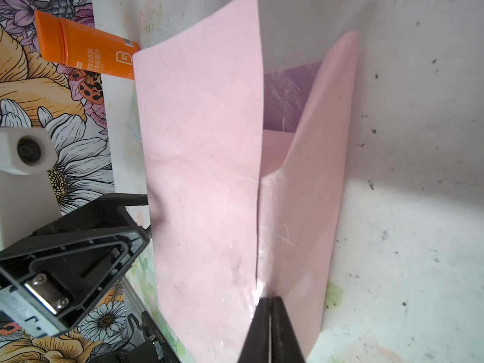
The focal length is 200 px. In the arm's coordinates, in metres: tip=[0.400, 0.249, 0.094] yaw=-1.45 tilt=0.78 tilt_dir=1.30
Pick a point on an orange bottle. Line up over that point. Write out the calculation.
Orange bottle: pixel (76, 46)
Going straight down, the gripper lands at: (293, 286)
Gap right in the picture: about -0.329 m
Gap up in the picture: about 0.193 m
Picture right, in the arm's axes = (cos(yaw), sin(yaw)) = (cos(-1.45), sin(-1.45)) = (0.121, -0.993)
Picture up, in the arm's axes = (-sin(yaw), cos(yaw)) = (0.993, 0.121)
Move = gap right * picture right + gap up * picture up = -0.329 * (0.121, -0.993) + 0.193 * (0.993, 0.121) = (0.152, 0.350) m
New position = tip + move = (0.400, 0.249) + (0.152, 0.350) = (0.552, 0.599) m
Length of the move = sqrt(0.152^2 + 0.350^2) = 0.382 m
Lined up before moving (within 0.02 m)? 0.382 >= 0.02, so no
